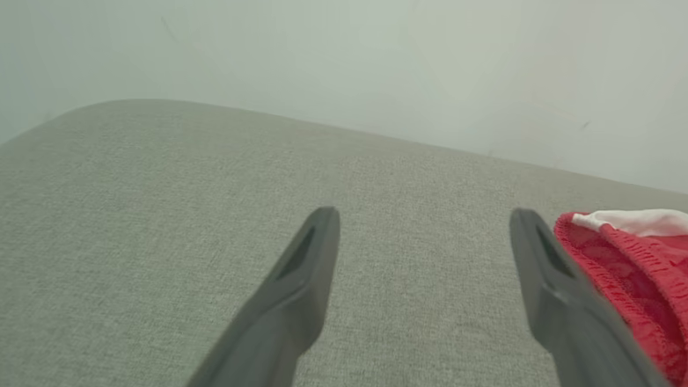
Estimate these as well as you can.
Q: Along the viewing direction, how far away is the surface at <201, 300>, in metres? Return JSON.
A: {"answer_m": 0.232}
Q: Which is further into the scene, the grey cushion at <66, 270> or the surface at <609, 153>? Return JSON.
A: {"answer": "surface at <609, 153>"}
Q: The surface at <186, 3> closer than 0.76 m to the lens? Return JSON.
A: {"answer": true}
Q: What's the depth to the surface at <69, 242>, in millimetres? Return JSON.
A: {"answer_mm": 265}
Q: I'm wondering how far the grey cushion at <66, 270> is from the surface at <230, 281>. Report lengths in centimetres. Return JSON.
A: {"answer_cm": 8.7}
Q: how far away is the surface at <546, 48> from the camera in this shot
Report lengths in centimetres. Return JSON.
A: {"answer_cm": 53.2}
